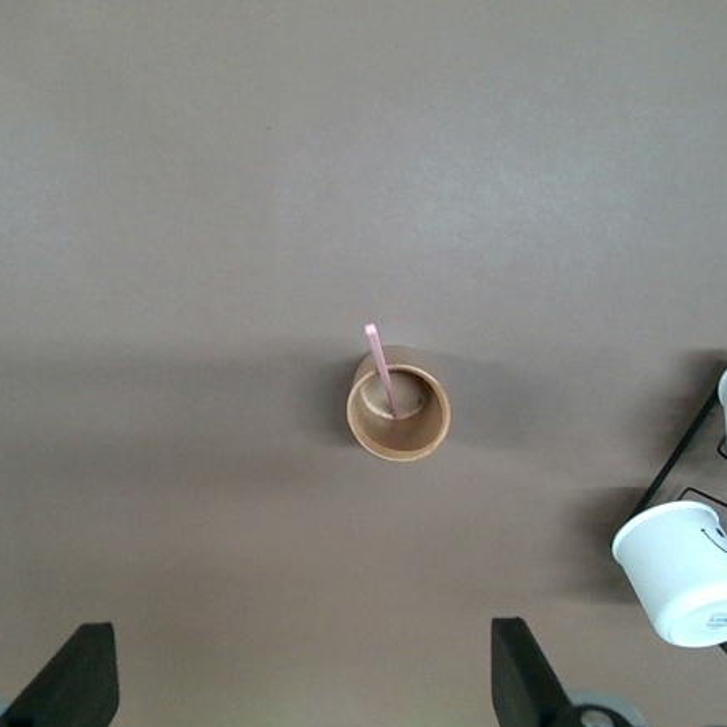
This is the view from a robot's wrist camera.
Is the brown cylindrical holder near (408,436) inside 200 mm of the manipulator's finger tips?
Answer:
no
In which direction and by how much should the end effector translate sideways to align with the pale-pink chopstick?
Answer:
right 40 mm
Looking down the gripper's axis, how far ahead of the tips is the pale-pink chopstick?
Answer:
373 mm
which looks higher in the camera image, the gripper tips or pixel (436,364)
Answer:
pixel (436,364)
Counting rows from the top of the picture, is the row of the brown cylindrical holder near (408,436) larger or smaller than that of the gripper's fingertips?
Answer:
smaller
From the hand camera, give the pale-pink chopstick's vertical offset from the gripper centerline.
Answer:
up 50 mm
